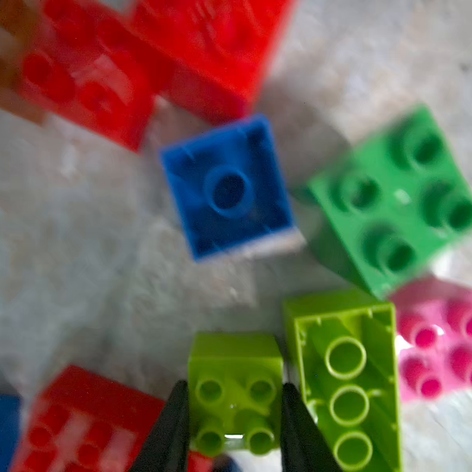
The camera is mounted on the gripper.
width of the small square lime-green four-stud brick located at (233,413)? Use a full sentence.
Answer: The small square lime-green four-stud brick located at (233,413) is roughly 3.1 cm across.
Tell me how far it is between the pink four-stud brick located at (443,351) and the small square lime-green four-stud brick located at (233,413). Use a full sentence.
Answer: The Euclidean distance from the pink four-stud brick located at (443,351) to the small square lime-green four-stud brick located at (233,413) measures 7.7 cm.
